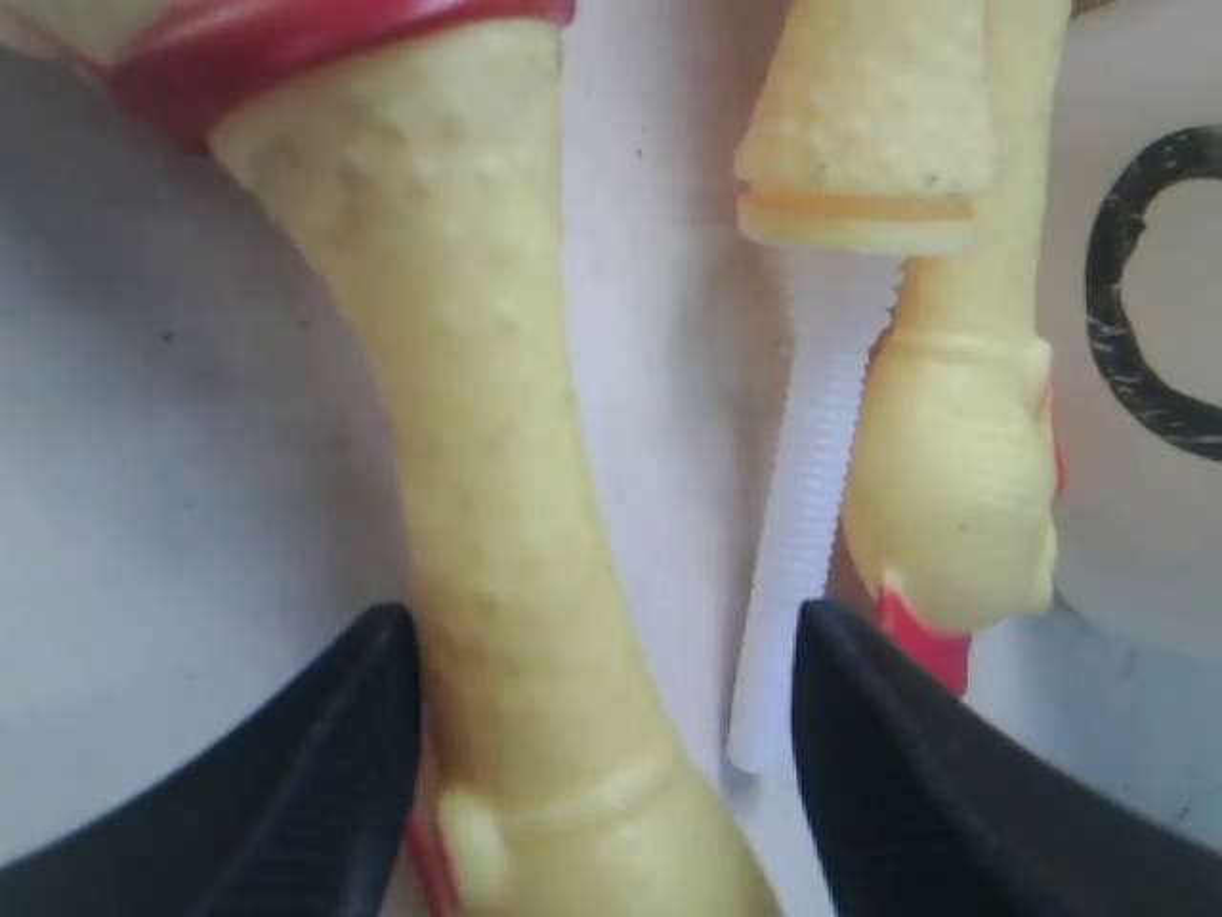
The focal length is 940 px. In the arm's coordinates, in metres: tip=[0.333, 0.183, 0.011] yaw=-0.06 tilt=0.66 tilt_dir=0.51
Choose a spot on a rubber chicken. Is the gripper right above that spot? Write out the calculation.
Rubber chicken: pixel (388, 128)
Where the gripper would land: (603, 667)
Offset right in the image: about -0.037 m
Offset up in the image: about 0.059 m
Image right, in the arm's axes = (cos(yaw), sin(yaw)) = (cos(-0.06), sin(-0.06)) = (0.998, -0.060)
Image up, in the arm's axes = (-sin(yaw), cos(yaw)) = (0.060, 0.998)
Move = offset right * image right + offset up * image up = -0.037 * (0.998, -0.060) + 0.059 * (0.060, 0.998) = (-0.033, 0.061) m
Goal = tip + move = (0.333, 0.183) + (-0.033, 0.061) = (0.300, 0.244) m
Distance to move = sqrt((-0.033)^2 + 0.061^2) = 0.069 m
Lined up (within 0.02 m)? 0.069 >= 0.02, so no
